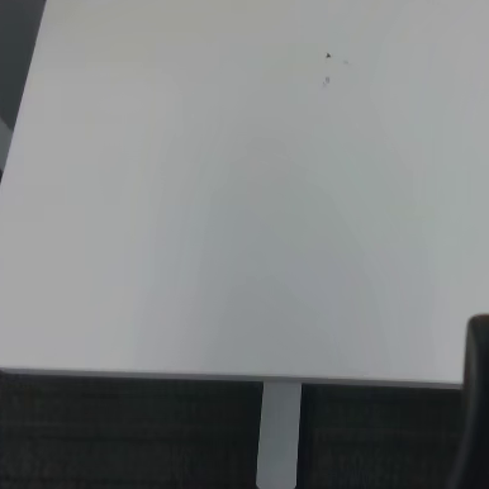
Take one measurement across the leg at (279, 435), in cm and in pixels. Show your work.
Physical size ≈ 6.6 cm
Opposite edges: (260, 434), (298, 437)
Size in pixels = sqrt((298 - 260)^2 + (437 - 434)^2) = 38 px
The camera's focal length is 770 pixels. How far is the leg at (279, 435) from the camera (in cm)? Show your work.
Distance = focal length * physical size / size in pixels = 770 * 6.6 / 38 = 133.7 cm
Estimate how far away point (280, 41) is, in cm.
56.8
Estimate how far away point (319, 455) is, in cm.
136.1
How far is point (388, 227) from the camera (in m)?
0.499
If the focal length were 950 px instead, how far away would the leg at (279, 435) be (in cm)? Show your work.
Distance = focal length * physical size / size in pixels = 950 * 6.6 / 38 = 165.0 cm
